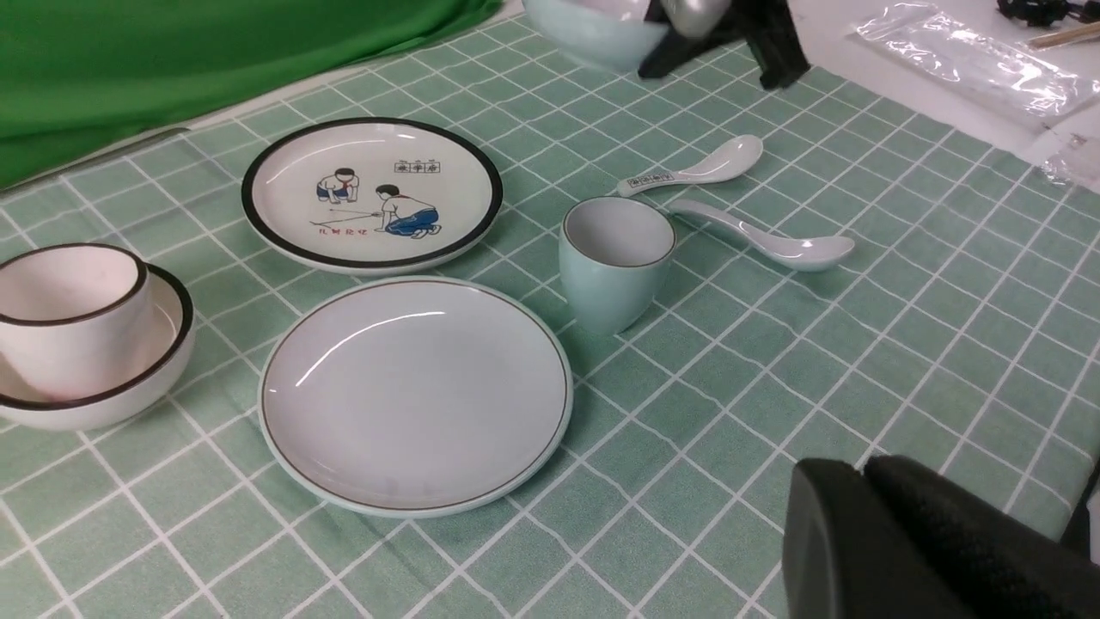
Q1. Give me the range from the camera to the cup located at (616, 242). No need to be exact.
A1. 20 inches.

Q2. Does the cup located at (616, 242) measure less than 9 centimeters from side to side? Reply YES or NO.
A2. YES

